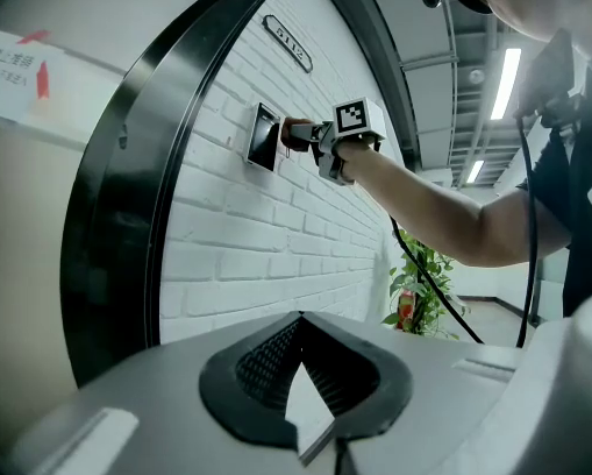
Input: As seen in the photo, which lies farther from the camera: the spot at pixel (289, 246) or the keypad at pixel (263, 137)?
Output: The spot at pixel (289, 246), I'd say.
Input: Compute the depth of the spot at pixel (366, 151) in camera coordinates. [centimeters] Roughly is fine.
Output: Maybe 28 centimeters.
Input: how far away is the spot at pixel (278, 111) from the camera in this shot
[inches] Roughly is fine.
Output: It's about 16 inches away.
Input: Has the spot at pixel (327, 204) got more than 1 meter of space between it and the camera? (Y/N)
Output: N
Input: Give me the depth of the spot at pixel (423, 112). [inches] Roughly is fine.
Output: 72 inches.
